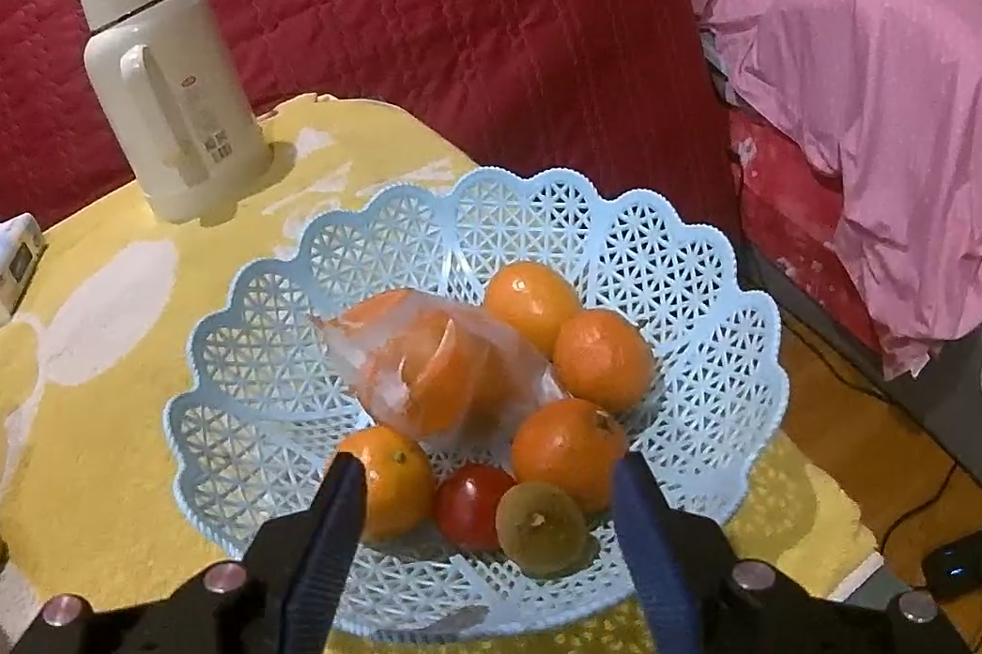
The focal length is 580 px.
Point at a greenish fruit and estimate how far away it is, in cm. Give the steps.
Location: (540, 526)
Edges: (501, 548), (582, 512)
Size in pixels = √((582 − 501)² + (548 − 512)²) = 89 px
Physical size ≈ 2.5 cm
Depth = focal length × physical size / size in pixels = 580 × 2.5 / 89 = 16.3 cm
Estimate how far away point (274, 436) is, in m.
0.210
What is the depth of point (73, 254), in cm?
45.0
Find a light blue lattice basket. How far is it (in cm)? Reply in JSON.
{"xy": [679, 262], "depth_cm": 22.9}
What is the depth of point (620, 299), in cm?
24.9
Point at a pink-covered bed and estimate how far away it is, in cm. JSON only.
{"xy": [913, 55], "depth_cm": 63.9}
